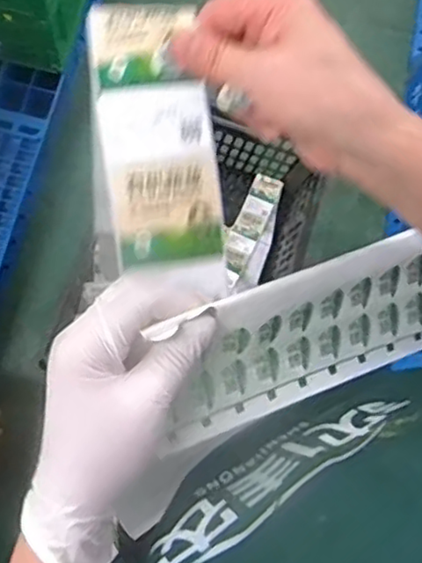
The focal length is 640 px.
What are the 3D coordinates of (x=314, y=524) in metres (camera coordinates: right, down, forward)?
(0.039, 0.091, 0.268)

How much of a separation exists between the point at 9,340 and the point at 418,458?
1221mm

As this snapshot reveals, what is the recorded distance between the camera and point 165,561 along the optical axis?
312 mm

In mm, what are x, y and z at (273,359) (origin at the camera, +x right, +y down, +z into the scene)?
(34, 42, 376)

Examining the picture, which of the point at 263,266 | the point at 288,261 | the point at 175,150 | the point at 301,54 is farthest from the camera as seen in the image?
the point at 263,266

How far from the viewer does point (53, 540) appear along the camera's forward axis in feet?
1.005

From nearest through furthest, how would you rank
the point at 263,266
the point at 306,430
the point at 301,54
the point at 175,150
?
the point at 301,54 < the point at 175,150 < the point at 306,430 < the point at 263,266

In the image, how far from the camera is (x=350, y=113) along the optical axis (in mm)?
298

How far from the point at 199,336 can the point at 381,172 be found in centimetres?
11.9

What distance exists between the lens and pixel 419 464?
0.897 feet

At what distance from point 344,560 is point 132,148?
0.658 ft

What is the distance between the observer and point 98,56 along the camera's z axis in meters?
0.319

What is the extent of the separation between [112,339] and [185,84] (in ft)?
0.442

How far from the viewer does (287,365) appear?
38.2 centimetres

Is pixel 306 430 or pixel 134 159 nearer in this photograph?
pixel 134 159

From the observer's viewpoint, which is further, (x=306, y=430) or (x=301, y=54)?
(x=306, y=430)

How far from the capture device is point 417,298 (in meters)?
0.408

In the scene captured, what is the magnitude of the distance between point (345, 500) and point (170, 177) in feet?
0.537

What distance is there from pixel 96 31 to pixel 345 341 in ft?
0.750

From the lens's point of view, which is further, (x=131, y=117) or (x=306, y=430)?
(x=306, y=430)

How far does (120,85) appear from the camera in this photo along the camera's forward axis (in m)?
0.320

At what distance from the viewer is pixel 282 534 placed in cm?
27.3

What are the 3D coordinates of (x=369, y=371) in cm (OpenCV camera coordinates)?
(9.3, 5.1, 40.6)
